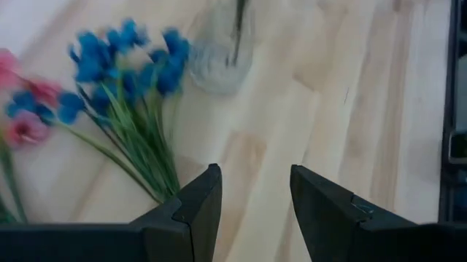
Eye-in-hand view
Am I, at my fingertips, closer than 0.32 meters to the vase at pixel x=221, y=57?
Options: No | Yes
Yes
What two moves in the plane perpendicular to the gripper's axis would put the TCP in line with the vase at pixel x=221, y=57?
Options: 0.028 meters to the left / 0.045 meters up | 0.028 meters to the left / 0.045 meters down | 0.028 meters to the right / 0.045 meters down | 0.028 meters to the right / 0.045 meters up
0.028 meters to the left / 0.045 meters up
